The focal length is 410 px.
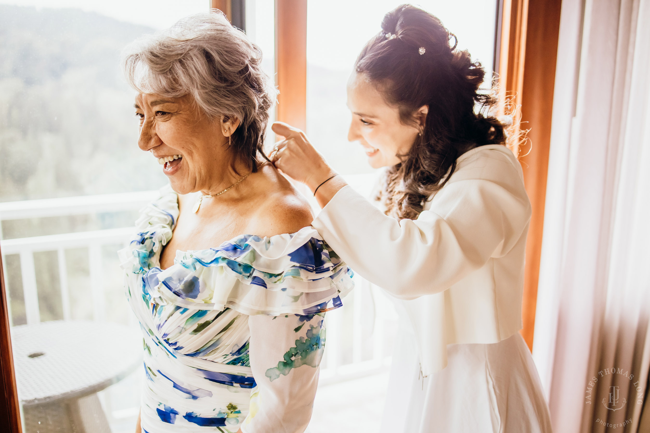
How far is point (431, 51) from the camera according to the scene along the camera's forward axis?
1.00 m

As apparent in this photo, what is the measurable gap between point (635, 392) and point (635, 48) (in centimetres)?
146

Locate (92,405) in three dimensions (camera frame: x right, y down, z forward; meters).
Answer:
(-0.77, 0.63, 1.37)

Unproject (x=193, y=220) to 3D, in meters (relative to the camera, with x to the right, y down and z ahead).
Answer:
(-0.34, 0.01, 1.08)

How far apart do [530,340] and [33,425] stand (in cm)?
203

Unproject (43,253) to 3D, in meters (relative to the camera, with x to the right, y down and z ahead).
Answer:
(-1.39, 0.18, 2.04)

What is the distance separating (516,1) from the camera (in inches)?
65.9

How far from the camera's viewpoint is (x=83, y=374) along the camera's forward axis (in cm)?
132

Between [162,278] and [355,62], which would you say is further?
[355,62]

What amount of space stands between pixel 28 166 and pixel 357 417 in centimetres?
191

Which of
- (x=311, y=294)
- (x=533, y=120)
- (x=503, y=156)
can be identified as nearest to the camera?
(x=311, y=294)

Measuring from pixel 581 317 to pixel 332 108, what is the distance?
1.46 meters

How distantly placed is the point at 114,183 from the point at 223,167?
1.33 m

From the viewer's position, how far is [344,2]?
1.61 meters

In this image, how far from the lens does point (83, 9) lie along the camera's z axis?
1231 millimetres

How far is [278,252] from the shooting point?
80 centimetres

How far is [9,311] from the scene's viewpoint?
1.21 meters

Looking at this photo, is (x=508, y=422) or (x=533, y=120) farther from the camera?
(x=533, y=120)

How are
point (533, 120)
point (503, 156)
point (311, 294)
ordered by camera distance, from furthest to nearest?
1. point (533, 120)
2. point (503, 156)
3. point (311, 294)

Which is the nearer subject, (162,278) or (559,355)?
(162,278)

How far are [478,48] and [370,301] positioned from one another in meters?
1.25

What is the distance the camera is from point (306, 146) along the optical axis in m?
1.00

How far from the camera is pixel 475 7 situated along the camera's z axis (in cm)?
180
